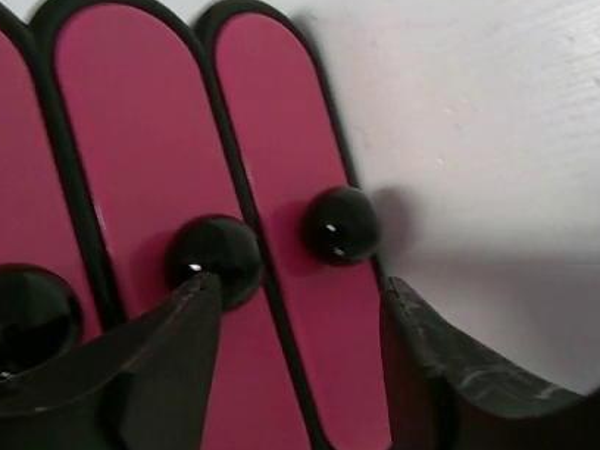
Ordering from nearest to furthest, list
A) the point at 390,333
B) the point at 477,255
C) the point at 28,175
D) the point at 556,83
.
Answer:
the point at 390,333 < the point at 28,175 < the point at 556,83 < the point at 477,255

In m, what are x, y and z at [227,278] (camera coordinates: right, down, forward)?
(-0.021, 0.016, 0.171)

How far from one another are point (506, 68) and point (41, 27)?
0.487ft

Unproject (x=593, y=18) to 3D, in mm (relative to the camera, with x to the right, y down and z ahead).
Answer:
(90, -63, 172)

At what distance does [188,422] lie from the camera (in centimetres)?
11.7

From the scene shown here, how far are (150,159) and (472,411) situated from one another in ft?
0.473

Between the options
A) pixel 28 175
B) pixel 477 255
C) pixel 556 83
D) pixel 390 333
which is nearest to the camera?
pixel 390 333

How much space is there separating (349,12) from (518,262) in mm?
121

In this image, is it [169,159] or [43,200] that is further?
[169,159]

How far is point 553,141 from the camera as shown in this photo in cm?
18.8

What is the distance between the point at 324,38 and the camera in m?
0.248

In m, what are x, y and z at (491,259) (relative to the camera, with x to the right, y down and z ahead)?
(0.071, 0.013, 0.212)

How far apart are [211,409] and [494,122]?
0.136 metres

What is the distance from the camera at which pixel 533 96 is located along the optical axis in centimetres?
19.0

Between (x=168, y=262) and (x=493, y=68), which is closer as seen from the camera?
(x=168, y=262)

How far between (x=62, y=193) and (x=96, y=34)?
0.052m

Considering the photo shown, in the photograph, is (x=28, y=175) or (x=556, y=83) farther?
(x=556, y=83)

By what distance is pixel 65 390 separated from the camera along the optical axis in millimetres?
77

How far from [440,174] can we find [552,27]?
0.213ft

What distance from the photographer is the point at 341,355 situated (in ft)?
0.721

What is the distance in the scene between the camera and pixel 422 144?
0.223 metres

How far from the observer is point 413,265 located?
0.238m

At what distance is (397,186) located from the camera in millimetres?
236
